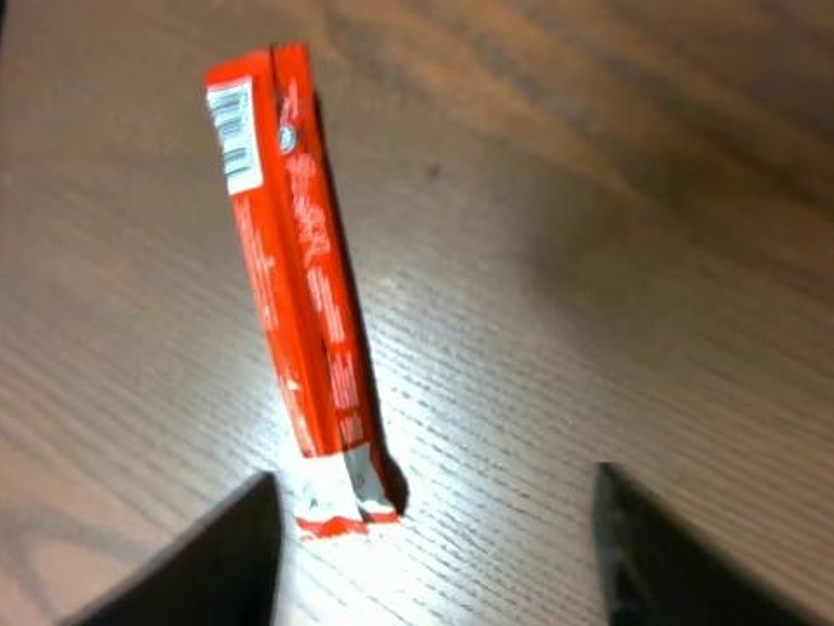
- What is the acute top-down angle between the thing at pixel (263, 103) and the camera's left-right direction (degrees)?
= 80
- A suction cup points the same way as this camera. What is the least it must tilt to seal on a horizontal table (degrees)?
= 17
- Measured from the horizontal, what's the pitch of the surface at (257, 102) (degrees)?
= 12
